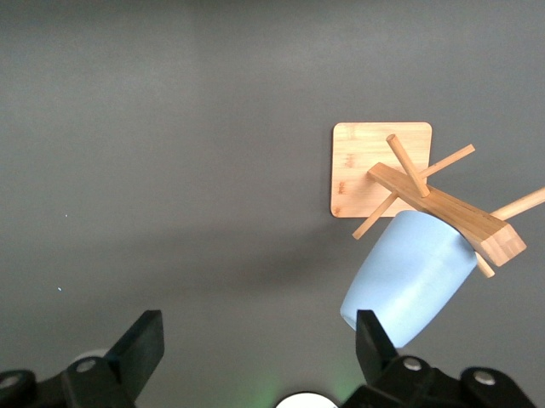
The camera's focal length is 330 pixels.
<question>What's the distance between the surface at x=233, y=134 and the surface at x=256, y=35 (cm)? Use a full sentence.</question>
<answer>The vector from the surface at x=233, y=134 to the surface at x=256, y=35 has a length of 15.9 centimeters.</answer>
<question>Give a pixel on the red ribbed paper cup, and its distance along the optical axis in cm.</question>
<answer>I'd need a view that shows the red ribbed paper cup, and this one doesn't.</answer>
